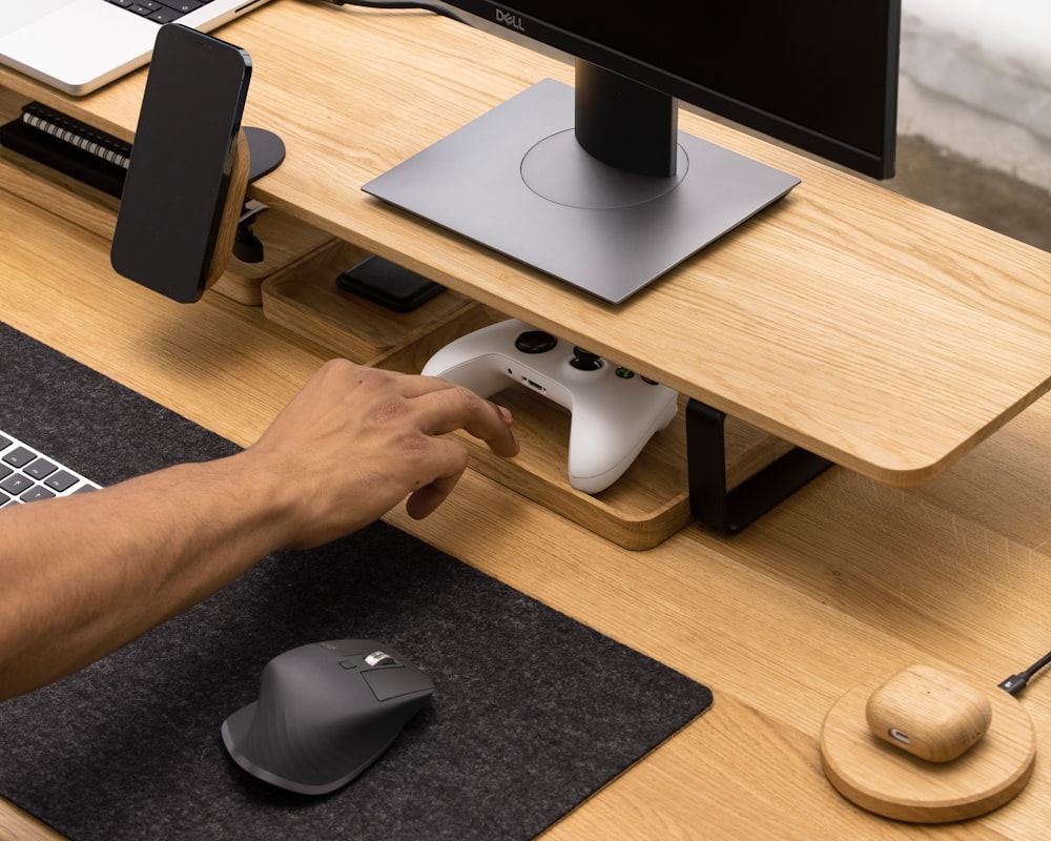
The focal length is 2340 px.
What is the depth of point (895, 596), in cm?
124.5
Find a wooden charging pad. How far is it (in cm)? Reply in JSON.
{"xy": [922, 777], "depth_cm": 113.2}
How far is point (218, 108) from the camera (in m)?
1.368
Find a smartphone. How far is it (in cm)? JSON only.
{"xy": [182, 164], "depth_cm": 138.7}
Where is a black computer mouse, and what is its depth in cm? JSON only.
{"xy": [326, 713], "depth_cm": 113.3}
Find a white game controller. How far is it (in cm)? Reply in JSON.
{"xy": [570, 386], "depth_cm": 132.8}
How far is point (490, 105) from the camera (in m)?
1.474
